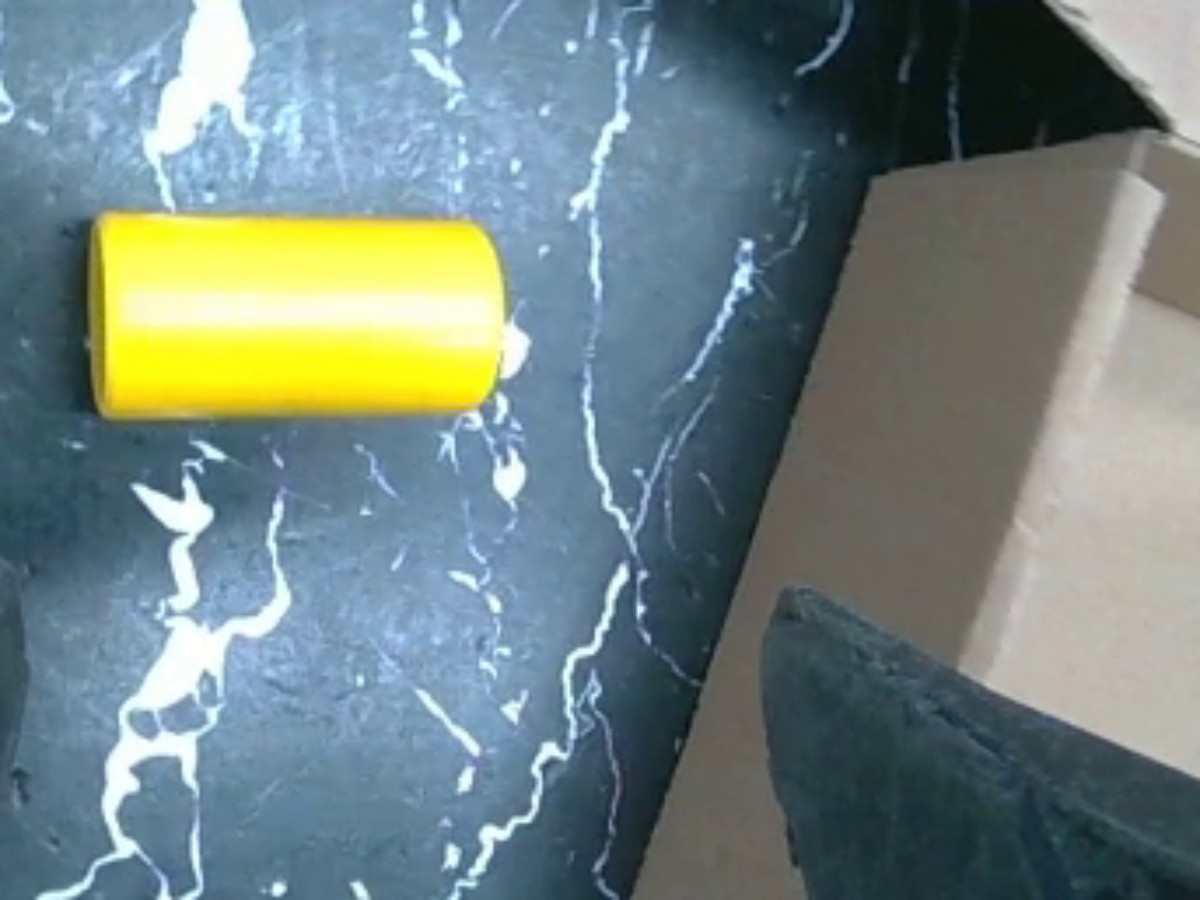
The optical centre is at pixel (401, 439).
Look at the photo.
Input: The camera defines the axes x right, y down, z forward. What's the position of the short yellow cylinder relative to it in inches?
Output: -0.6, -0.7, 7.6
